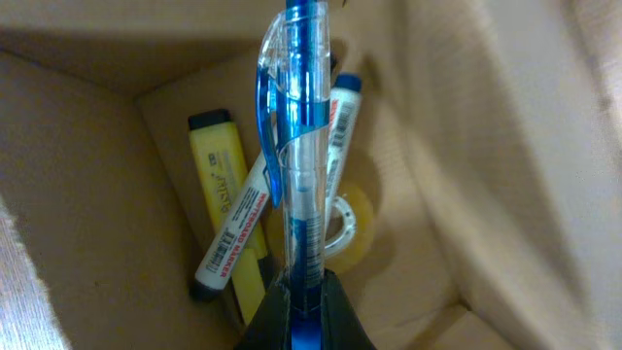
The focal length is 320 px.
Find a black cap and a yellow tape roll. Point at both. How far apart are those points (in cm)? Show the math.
Black cap: at (215, 117), depth ≈ 17.3 cm
Yellow tape roll: at (351, 249), depth ≈ 18.1 cm
Gap in the image plane ≈ 10.6 cm
Depth gap = 18.1 - 17.3 = 0.8 cm
Straight-line distance = √(gap in the image plane² + depth gap²) = √(10.6² + 0.8²) = 10.6 cm
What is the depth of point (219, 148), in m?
0.17
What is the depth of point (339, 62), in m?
0.18
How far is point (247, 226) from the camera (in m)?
0.16
